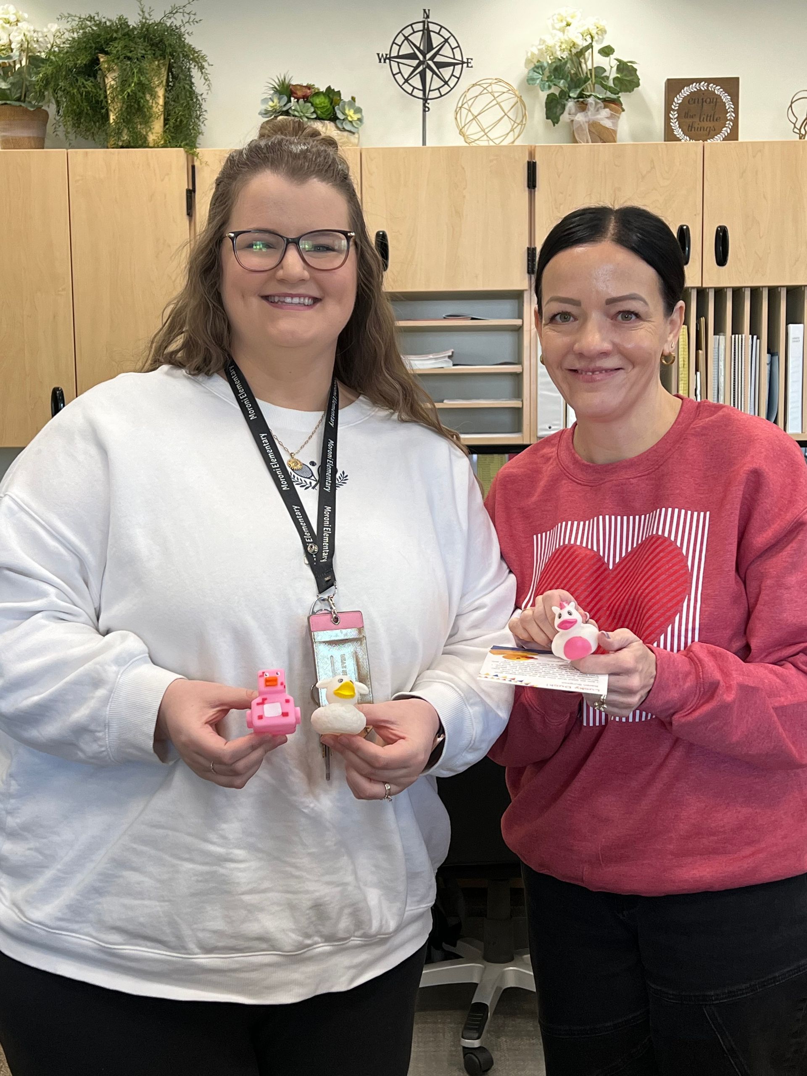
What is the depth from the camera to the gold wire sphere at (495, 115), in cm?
391.8
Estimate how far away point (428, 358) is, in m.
3.770
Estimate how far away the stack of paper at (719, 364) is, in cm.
366.6
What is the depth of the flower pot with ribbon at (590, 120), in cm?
366.2
